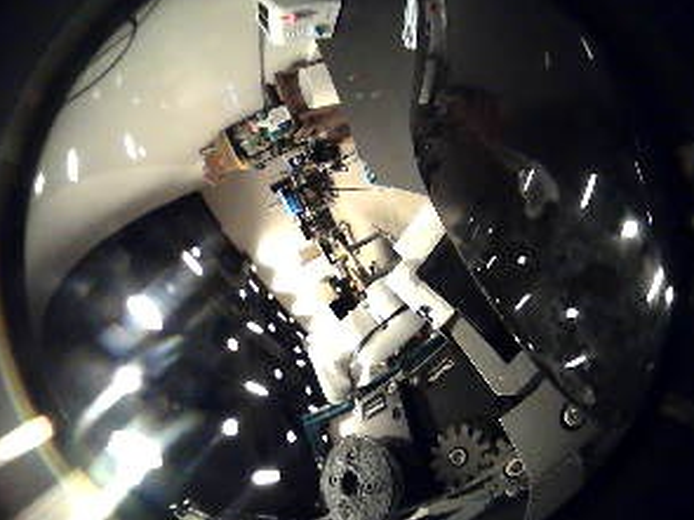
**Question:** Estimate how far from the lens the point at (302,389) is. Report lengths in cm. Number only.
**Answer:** 476.4

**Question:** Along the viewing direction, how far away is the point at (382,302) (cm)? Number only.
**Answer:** 42.5

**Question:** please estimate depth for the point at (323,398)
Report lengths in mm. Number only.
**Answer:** 5244

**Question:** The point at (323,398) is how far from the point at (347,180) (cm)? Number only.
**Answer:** 672.3

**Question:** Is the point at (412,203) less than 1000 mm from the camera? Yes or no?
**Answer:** No.

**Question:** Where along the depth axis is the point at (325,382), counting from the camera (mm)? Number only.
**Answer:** 462

